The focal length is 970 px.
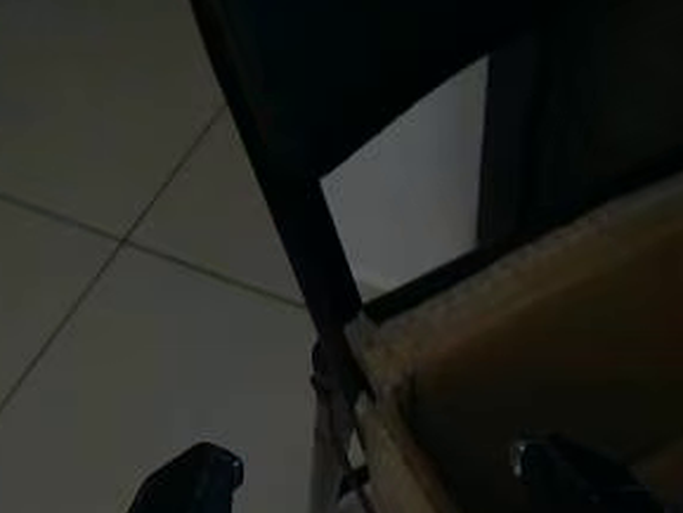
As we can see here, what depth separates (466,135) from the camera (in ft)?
2.24

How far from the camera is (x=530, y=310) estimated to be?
0.27 m

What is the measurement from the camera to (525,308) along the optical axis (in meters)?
0.27

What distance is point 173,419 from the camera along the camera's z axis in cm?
82.7

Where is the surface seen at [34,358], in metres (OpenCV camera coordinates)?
(-0.281, 0.093, 0.873)

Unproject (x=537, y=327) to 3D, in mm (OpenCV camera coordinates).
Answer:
(56, 21, 277)

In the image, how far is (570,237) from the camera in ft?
0.91

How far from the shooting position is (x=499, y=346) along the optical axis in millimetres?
274

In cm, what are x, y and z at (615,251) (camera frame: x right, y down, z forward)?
(7.7, -0.1, 27.4)

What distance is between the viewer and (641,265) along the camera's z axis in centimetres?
28.2

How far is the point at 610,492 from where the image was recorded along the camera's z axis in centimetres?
8.8

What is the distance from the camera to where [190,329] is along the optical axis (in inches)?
34.40
